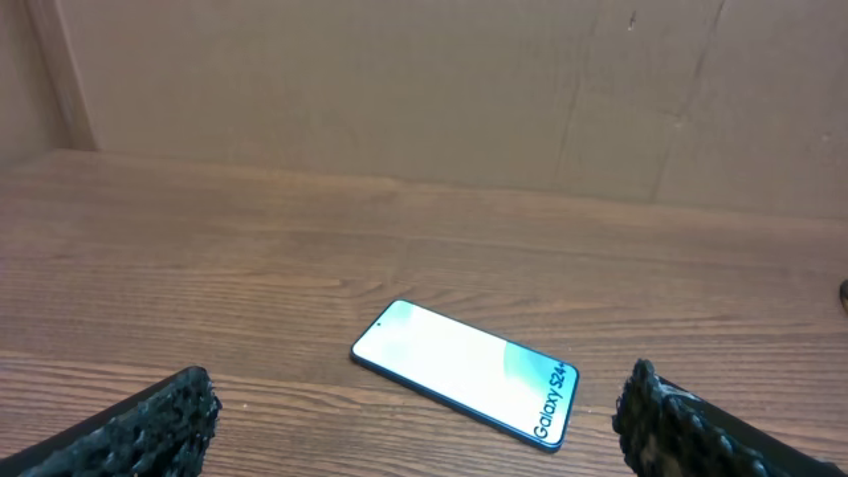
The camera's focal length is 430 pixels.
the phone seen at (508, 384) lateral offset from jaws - Right 5.8cm.
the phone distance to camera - 30.1cm.
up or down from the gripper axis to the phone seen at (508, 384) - Down.
